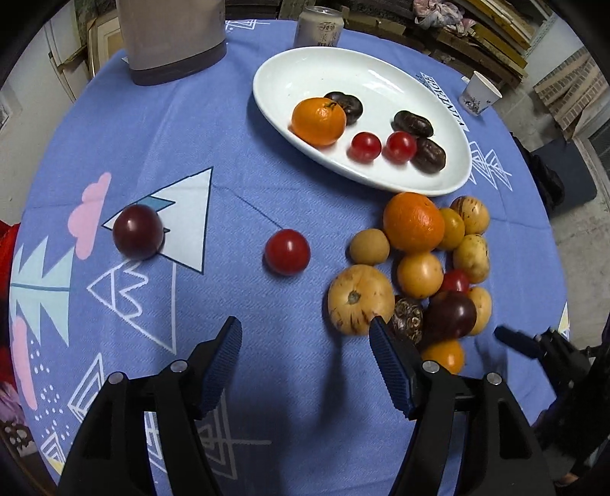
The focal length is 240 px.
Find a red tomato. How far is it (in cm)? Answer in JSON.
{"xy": [288, 252], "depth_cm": 14.7}
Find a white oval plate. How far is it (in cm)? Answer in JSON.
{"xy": [382, 73], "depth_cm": 25.0}
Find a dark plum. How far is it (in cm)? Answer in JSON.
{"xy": [137, 231], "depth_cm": 12.7}
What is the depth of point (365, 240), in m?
0.162
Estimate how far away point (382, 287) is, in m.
0.140
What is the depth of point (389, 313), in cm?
13.8
